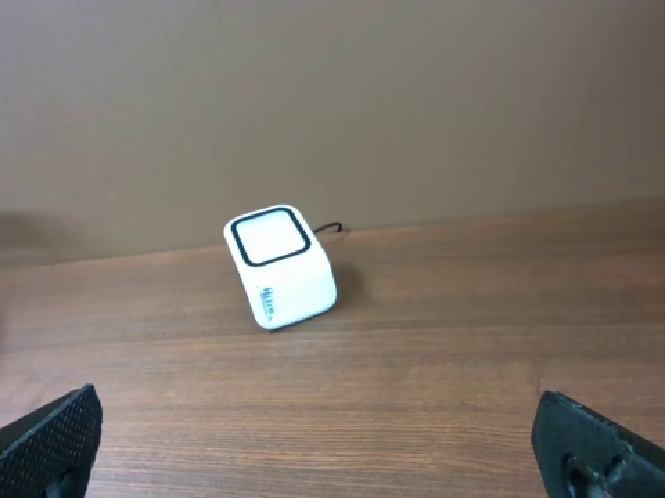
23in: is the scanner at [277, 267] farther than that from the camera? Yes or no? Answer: no
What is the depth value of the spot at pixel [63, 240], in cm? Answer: 72.2cm
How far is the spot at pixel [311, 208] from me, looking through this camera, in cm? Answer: 63.4cm
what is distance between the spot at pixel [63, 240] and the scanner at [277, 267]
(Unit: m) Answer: 0.479m
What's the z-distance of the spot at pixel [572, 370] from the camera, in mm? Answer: 340mm
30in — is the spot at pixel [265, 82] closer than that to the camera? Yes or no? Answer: yes
